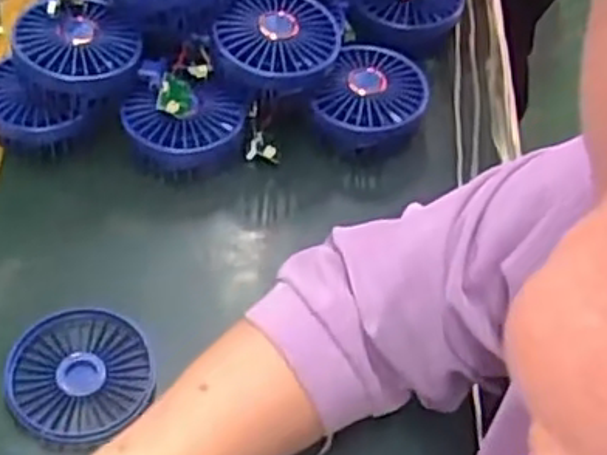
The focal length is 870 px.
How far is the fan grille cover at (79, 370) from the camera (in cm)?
52.6
